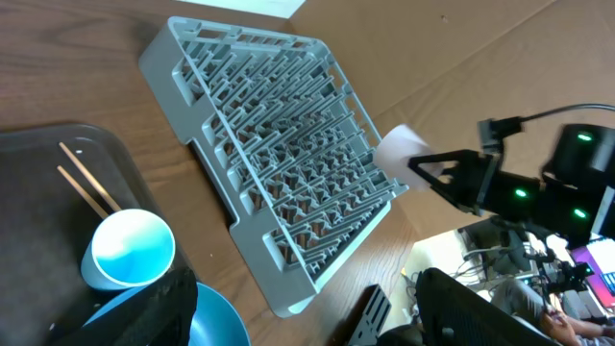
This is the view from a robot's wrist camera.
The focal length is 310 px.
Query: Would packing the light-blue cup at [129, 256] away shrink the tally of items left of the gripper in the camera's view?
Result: yes
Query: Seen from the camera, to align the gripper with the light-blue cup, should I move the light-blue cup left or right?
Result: right
